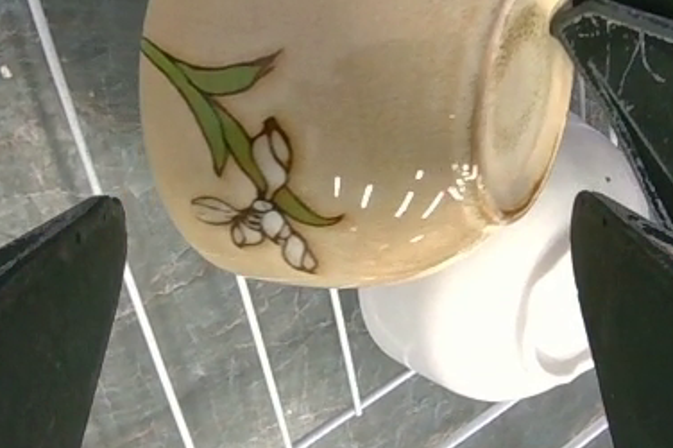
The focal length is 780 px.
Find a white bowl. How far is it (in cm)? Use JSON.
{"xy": [482, 325], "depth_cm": 23.3}
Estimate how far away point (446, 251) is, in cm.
16.8
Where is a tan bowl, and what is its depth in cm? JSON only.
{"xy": [360, 68], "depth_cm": 15.2}
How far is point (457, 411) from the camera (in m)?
0.35
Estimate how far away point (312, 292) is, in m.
0.28
